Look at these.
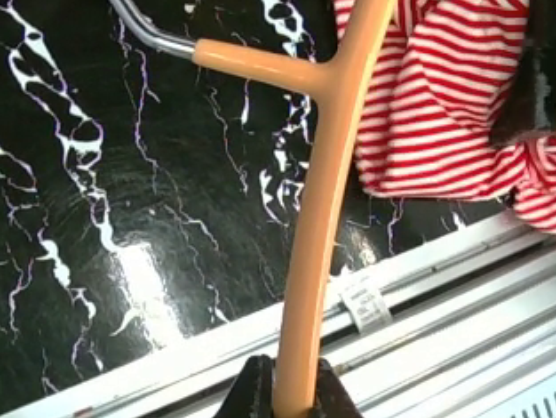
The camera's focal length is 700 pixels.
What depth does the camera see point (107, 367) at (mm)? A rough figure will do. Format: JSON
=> {"result_mm": 406}
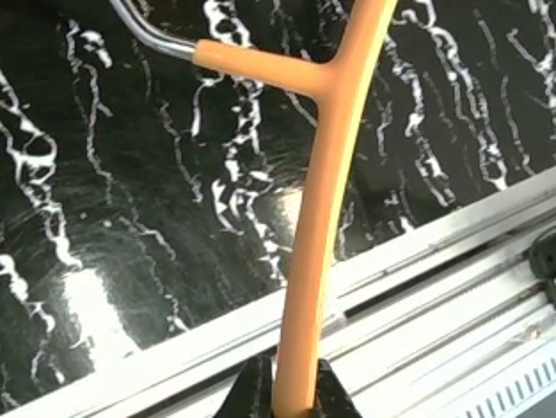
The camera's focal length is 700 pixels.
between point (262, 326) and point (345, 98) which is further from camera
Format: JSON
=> {"result": "point (262, 326)"}
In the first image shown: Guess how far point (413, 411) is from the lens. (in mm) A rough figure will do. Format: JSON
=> {"result_mm": 472}
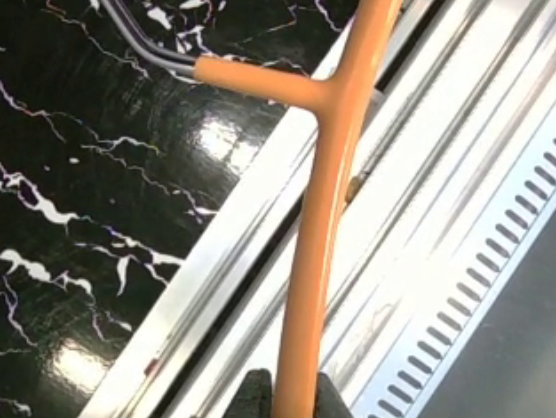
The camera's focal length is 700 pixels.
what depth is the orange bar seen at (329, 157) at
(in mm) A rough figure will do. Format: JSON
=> {"result_mm": 108}
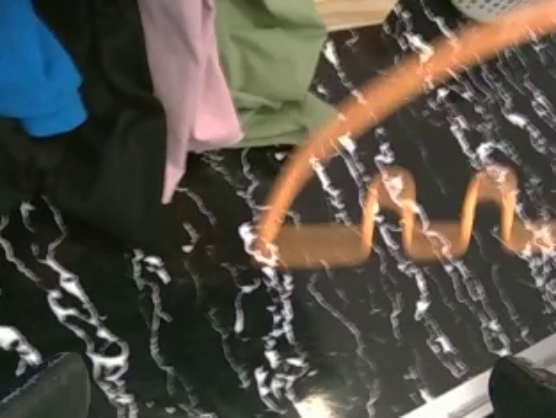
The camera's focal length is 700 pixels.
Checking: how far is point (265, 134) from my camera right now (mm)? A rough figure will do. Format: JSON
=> {"result_mm": 614}
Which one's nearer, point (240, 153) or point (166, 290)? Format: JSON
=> {"result": "point (166, 290)"}
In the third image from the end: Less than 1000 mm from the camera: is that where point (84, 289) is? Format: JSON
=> {"result": true}
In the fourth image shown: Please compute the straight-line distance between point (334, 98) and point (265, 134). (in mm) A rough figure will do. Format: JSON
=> {"result_mm": 123}
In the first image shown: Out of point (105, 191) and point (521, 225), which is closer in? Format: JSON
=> {"result": "point (105, 191)"}
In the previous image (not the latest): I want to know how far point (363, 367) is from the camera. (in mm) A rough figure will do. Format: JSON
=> {"result_mm": 412}
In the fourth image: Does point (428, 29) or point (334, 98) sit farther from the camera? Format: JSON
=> {"result": "point (428, 29)"}
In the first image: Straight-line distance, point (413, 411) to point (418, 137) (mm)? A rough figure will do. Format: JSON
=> {"result_mm": 189}
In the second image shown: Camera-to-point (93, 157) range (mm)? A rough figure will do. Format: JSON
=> {"result_mm": 438}
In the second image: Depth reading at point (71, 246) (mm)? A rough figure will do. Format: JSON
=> {"result_mm": 422}
